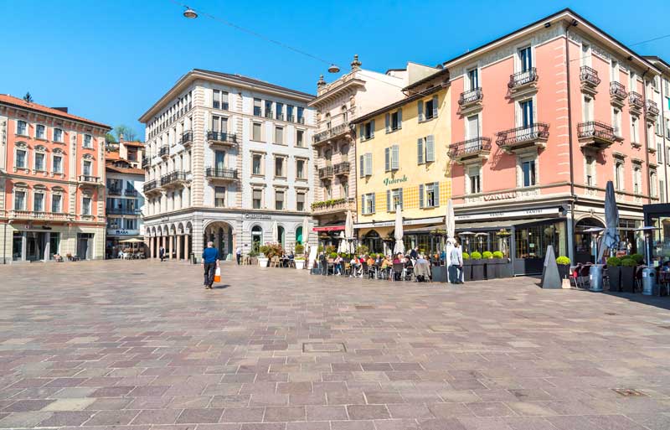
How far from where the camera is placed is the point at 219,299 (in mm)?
12266

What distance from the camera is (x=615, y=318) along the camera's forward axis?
905cm

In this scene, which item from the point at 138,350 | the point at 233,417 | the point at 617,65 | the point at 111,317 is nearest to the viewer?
the point at 233,417

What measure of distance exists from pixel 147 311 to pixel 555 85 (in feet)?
73.2

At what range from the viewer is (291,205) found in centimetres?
4878

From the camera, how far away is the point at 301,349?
644 cm

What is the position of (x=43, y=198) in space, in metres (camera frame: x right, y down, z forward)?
(-29.89, -1.72, 46.00)

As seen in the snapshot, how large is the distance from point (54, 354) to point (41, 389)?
1599mm

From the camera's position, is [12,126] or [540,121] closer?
[540,121]

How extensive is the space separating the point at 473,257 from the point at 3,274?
79.4 feet

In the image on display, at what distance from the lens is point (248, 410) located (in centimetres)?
408

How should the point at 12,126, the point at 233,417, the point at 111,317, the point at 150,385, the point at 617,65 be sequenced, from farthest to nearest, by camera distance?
the point at 12,126, the point at 617,65, the point at 111,317, the point at 150,385, the point at 233,417

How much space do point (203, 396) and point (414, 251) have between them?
1877 centimetres

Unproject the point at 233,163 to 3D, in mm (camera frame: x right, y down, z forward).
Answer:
(-10250, -5231, 45250)

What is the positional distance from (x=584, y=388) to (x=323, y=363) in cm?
293

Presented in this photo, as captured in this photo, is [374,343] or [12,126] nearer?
[374,343]

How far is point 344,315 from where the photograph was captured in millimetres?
9445

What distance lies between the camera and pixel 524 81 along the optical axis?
24453 millimetres

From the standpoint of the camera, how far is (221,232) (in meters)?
47.5

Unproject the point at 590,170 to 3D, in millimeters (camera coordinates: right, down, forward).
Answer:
(13812, -2404, 24328)

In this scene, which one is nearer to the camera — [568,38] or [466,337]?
[466,337]

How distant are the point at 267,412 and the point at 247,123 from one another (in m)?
44.8

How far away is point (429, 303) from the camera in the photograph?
1138cm
